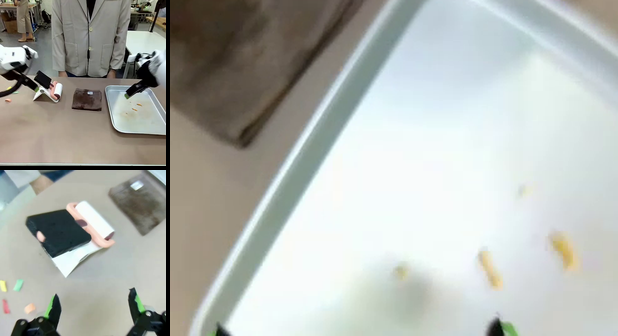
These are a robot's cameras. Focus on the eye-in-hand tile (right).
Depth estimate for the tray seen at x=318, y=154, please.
0.292 meters
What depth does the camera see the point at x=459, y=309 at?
0.296 meters
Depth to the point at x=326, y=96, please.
0.308 meters
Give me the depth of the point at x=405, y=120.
0.307 meters
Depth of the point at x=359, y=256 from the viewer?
0.295 meters
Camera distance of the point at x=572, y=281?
0.302 meters
